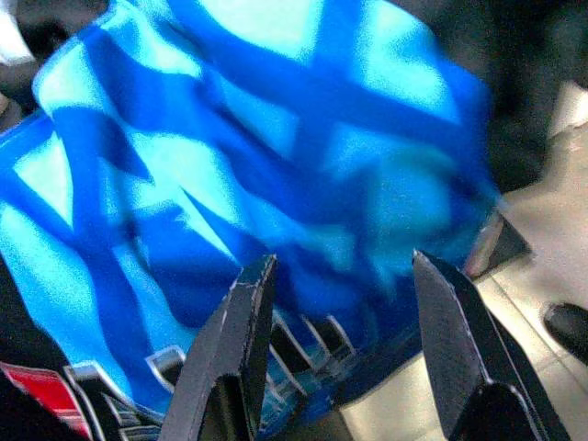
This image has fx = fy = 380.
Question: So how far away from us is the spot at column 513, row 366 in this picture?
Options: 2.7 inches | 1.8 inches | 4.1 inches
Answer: 2.7 inches

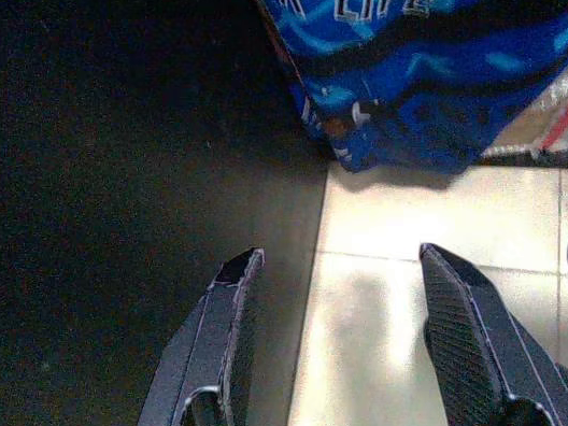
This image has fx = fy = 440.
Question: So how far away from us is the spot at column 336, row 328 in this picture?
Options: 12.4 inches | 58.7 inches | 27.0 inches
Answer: 27.0 inches

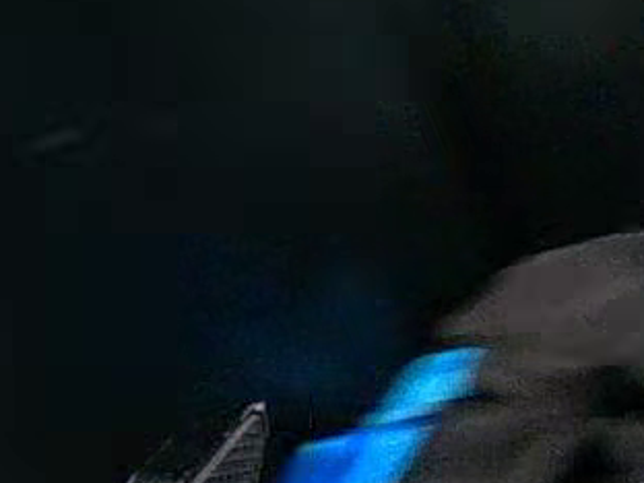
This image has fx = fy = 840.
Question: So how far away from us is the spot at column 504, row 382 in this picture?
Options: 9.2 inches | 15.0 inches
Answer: 9.2 inches

